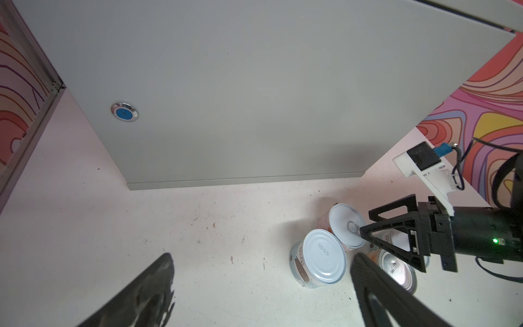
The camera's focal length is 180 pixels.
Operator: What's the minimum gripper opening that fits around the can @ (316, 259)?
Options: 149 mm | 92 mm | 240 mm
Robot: 92 mm
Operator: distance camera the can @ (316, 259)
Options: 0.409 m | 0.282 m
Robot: 0.282 m
